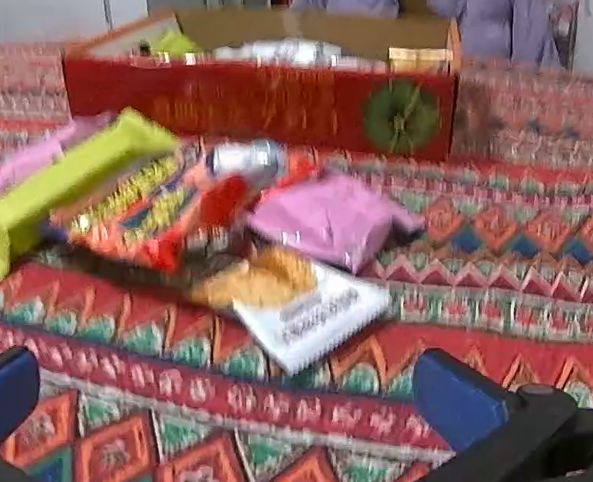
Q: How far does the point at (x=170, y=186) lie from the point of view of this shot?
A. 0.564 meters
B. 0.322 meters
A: B
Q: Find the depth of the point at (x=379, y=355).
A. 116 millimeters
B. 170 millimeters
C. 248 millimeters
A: C
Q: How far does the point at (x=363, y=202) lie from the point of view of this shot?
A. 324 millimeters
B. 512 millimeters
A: A
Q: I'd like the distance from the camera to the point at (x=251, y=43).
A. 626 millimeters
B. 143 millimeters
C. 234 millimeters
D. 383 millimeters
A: A
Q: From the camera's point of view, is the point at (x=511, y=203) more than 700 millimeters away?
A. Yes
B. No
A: B
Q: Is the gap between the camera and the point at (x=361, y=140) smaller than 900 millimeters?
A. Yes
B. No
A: A
